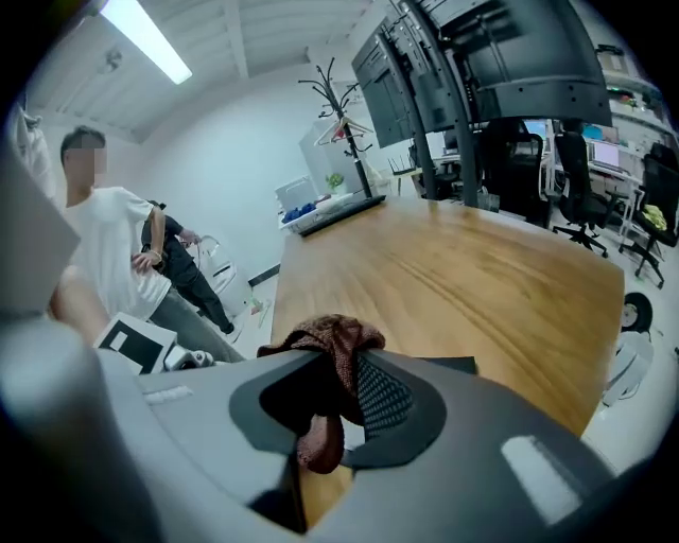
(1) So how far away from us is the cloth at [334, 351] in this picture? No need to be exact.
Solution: 96 millimetres
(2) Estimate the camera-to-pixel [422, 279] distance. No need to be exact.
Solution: 245 millimetres
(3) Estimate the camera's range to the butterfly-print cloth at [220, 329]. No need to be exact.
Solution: butterfly-print cloth not found
